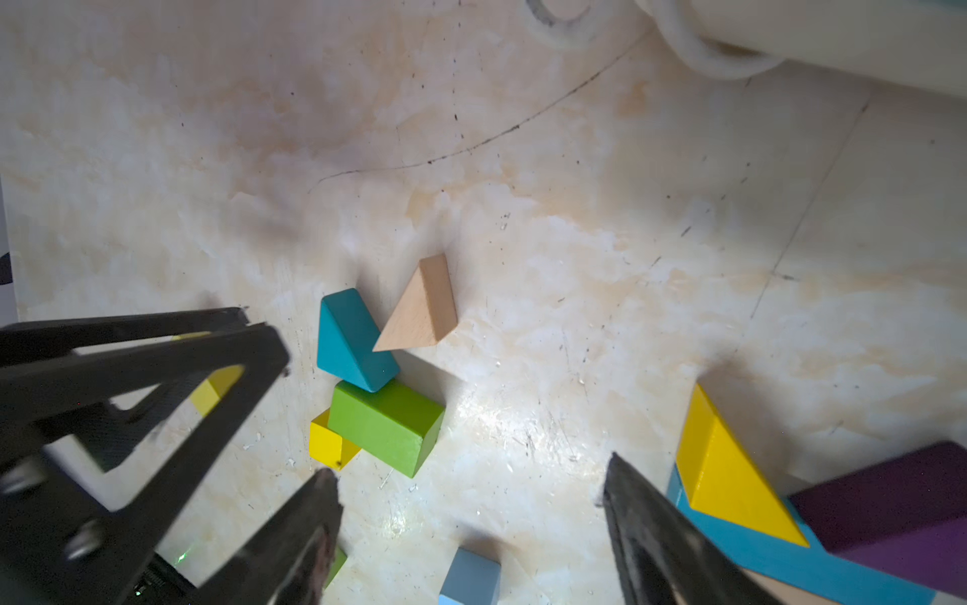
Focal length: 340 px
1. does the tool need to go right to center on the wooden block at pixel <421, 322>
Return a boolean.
False
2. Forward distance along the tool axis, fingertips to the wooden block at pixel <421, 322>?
8.3 cm.
